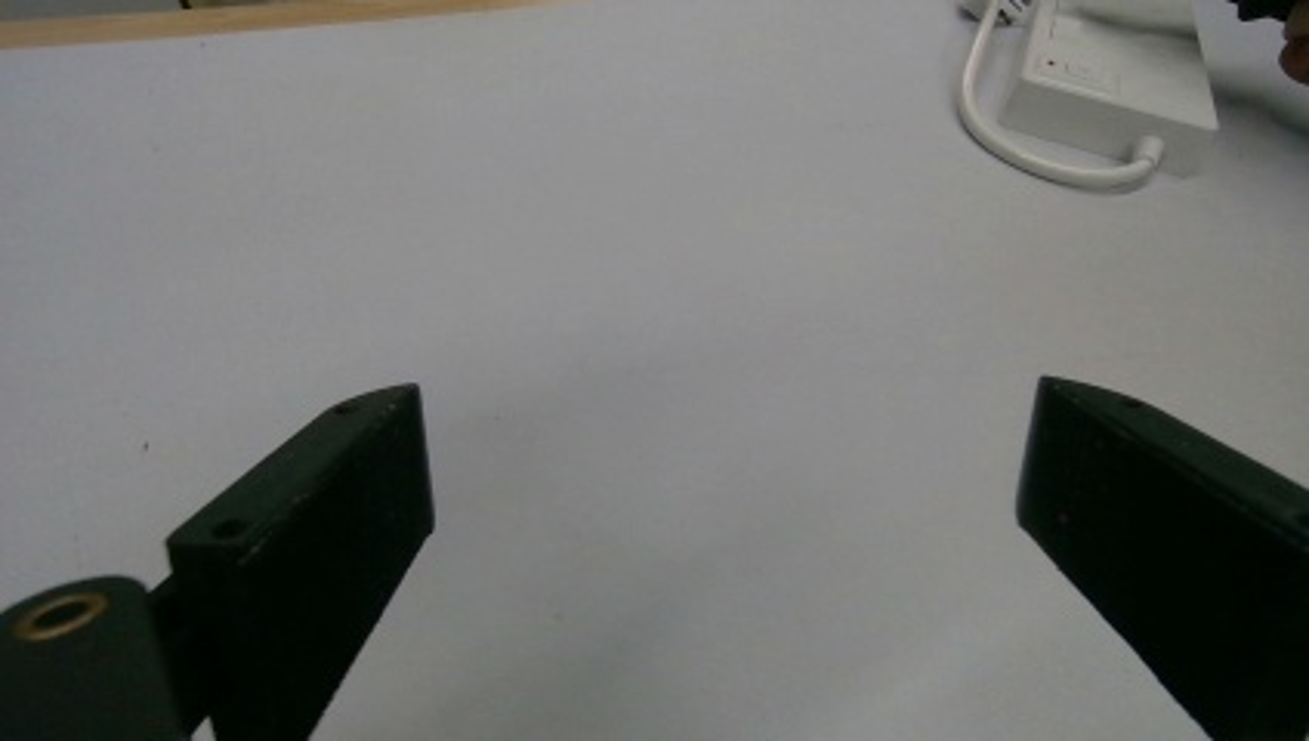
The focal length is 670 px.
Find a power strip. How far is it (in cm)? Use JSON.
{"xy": [1109, 84], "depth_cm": 30.8}
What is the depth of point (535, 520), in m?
0.166
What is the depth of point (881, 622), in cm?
15.5
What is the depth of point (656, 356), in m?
0.206
